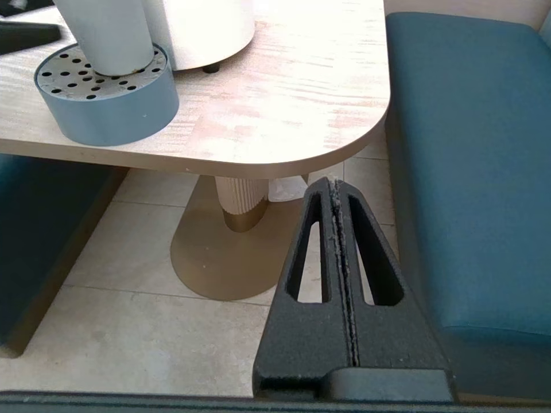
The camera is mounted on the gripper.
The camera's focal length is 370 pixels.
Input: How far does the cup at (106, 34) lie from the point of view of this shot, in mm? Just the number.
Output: 324
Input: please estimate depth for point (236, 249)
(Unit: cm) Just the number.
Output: 115.8
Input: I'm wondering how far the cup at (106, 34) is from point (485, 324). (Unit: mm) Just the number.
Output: 612
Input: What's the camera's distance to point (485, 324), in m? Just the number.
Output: 0.547
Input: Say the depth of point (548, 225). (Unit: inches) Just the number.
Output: 25.2
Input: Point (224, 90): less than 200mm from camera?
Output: No.
